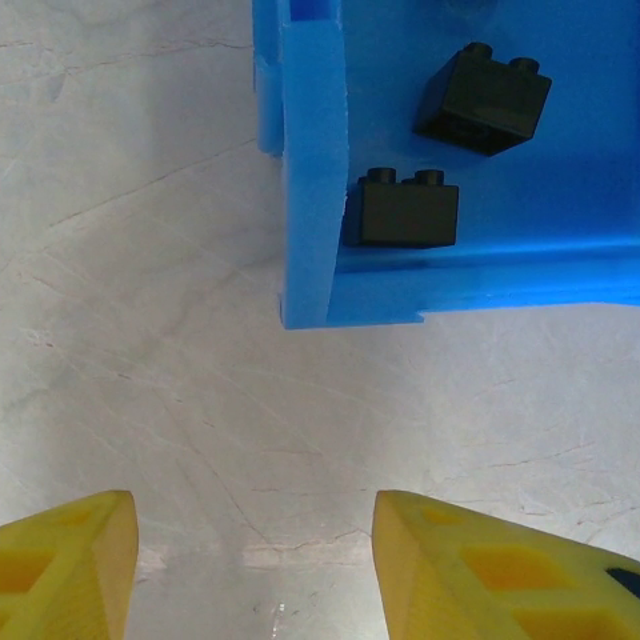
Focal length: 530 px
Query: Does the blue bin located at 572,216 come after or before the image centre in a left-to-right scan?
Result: after
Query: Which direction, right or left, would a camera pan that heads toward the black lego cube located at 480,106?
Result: right
